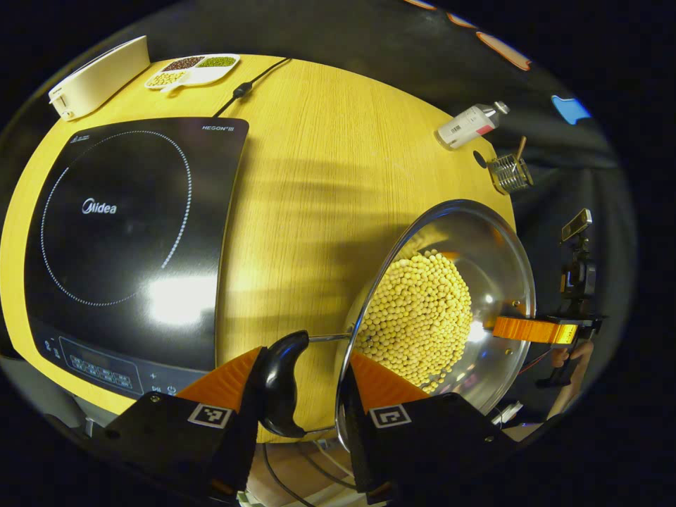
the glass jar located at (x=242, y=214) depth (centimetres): Not visible.
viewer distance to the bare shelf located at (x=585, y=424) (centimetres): Not in this picture.
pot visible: Yes.
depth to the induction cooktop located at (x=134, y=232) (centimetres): 13.5
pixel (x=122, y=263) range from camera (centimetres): 12.8
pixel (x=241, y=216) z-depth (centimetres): 22.3
